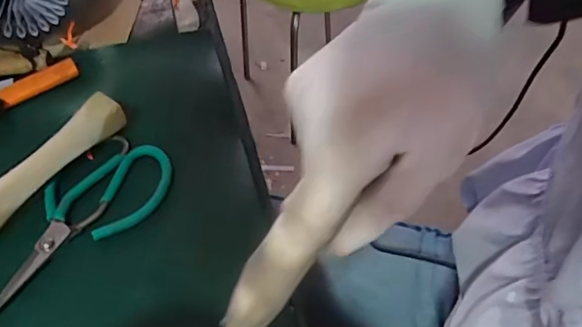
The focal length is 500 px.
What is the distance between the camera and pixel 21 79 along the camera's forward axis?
50.9cm

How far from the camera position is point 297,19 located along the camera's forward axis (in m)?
1.267

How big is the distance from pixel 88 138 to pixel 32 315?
15.5 centimetres

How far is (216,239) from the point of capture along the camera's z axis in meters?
0.401

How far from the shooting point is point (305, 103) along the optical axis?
208 mm

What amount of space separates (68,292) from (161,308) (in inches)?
2.95

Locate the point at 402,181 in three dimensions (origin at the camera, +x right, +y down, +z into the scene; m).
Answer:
(0.043, 0.007, 0.200)

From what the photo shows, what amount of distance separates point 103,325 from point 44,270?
2.76 inches

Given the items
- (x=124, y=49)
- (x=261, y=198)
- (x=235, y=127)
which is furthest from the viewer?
(x=124, y=49)

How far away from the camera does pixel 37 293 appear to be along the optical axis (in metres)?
0.369

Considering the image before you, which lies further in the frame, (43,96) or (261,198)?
(43,96)

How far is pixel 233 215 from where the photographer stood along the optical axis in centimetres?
41.6

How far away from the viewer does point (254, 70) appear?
6.094 ft

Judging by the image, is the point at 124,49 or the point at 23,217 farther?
the point at 124,49

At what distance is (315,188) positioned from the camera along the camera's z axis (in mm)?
181

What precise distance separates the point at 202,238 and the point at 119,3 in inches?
14.30

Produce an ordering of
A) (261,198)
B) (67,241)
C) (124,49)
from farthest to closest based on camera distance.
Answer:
(124,49) → (261,198) → (67,241)

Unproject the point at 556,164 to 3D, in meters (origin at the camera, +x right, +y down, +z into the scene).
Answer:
(0.141, 0.000, 0.274)

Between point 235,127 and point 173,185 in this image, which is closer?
point 173,185

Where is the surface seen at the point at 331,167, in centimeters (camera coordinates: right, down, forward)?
(1.4, 0.1, 18.0)

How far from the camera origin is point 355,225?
7.96 inches

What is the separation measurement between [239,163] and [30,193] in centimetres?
17.9

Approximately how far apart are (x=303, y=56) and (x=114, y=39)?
1485 millimetres
